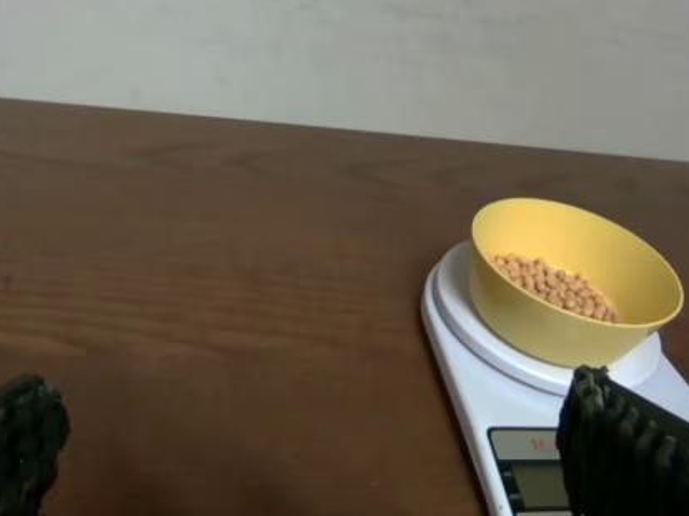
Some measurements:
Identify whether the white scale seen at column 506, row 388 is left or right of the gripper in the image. right
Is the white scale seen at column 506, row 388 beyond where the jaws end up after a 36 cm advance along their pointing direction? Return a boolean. false
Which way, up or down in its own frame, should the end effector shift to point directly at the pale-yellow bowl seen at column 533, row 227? down
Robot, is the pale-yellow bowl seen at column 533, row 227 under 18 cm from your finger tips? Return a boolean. false
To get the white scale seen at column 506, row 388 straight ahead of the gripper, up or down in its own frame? down
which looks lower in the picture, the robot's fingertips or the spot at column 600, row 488 the spot at column 600, row 488
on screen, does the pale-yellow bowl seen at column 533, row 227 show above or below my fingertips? above
